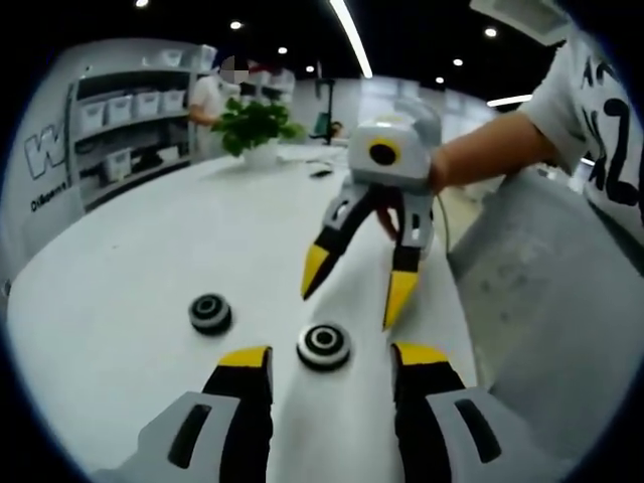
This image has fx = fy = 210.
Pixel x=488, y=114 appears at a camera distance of 131 in.
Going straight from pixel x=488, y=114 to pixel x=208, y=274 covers 238 in.
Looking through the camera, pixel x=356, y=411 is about 5 in away.
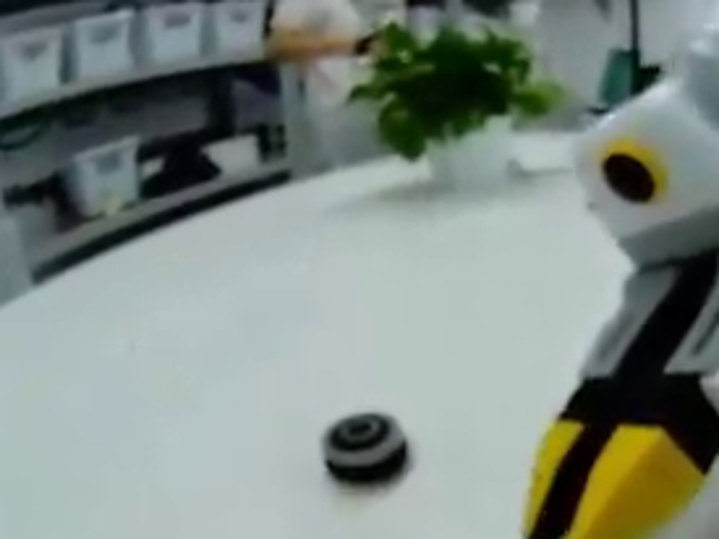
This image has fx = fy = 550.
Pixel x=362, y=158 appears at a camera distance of 63 in.
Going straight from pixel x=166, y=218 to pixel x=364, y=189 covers 70 in.
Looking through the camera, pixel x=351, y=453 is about 10 in away.
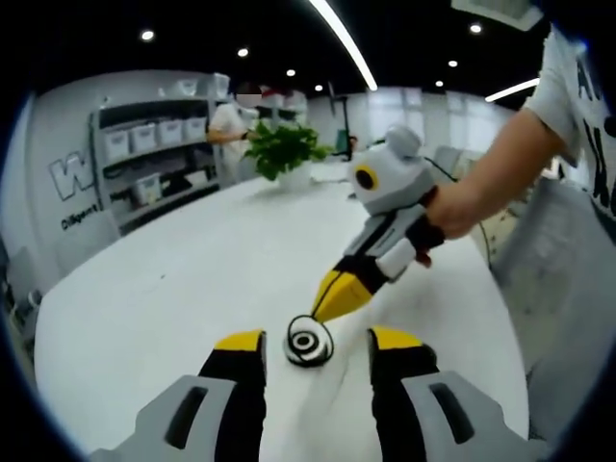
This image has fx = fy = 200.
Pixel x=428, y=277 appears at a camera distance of 11 in.
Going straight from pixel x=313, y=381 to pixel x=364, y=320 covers 4 in.
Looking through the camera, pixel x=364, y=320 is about 9 in away.
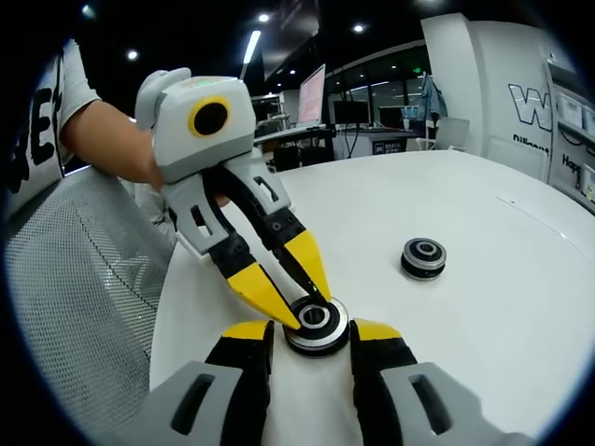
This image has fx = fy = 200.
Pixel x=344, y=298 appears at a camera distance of 6 in.
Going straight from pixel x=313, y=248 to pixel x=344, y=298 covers 2 in.
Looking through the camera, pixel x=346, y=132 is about 84 in away.
